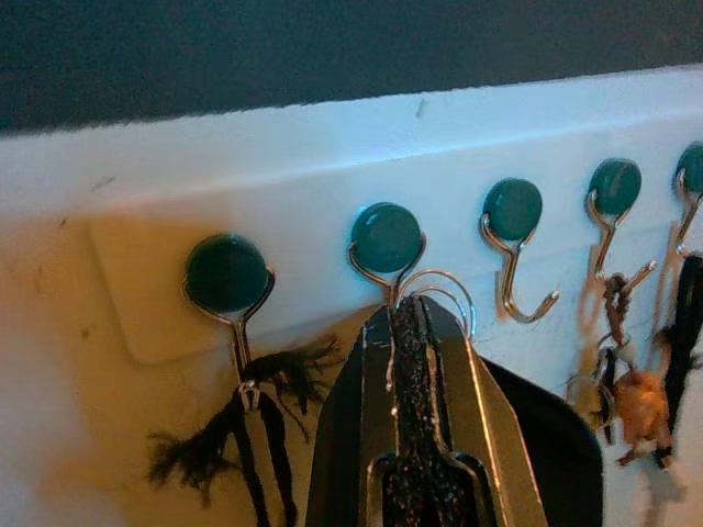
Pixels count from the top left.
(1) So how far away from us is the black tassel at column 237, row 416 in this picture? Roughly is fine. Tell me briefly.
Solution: The black tassel at column 237, row 416 lies at roughly 0.11 m from the camera.
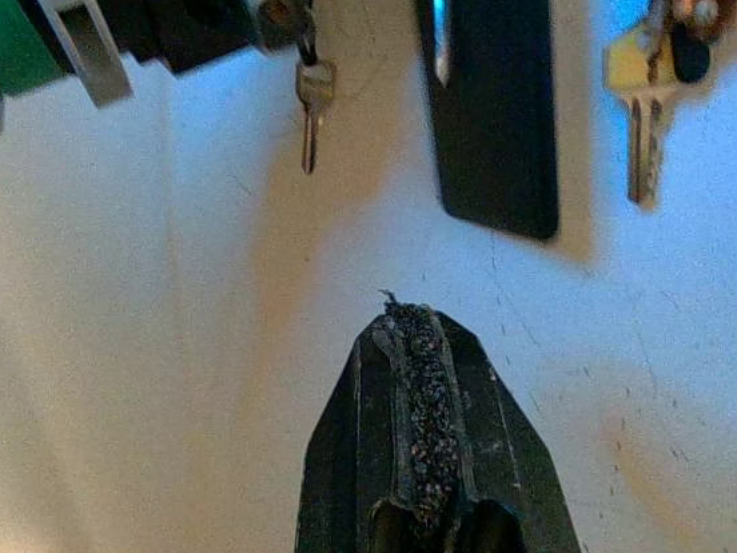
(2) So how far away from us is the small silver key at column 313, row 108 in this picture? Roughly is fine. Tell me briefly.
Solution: The small silver key at column 313, row 108 lies at roughly 0.20 m from the camera.
